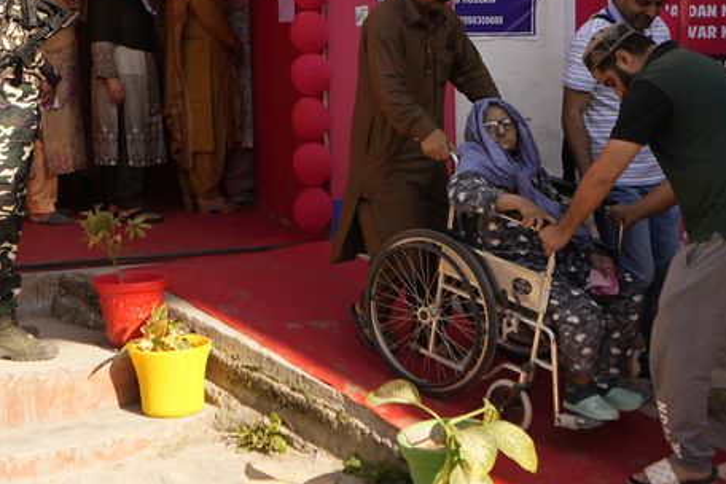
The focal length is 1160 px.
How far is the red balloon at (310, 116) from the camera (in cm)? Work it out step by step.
Edge pixels: (309, 97), (309, 141)
Real size: about 22.9 cm
Size in the image = 141 - 97 = 44 px
Distance = focal length * real size / size in the image = 1160 * 22.9 / 44 = 603.7 cm
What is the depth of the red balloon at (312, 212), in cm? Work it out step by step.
Edge pixels: (312, 187), (312, 232)
Real size: about 24.0 cm
Size in the image = 232 - 187 = 45 px
Distance = focal length * real size / size in the image = 1160 * 24.0 / 45 = 618.7 cm
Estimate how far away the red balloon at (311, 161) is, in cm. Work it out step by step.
Edge pixels: (311, 142), (311, 186)
Real size: about 23.4 cm
Size in the image = 186 - 142 = 44 px
Distance = focal length * real size / size in the image = 1160 * 23.4 / 44 = 616.9 cm
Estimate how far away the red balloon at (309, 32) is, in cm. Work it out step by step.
Edge pixels: (309, 11), (309, 53)
Real size: about 22.1 cm
Size in the image = 53 - 11 = 42 px
Distance = focal length * real size / size in the image = 1160 * 22.1 / 42 = 610.4 cm
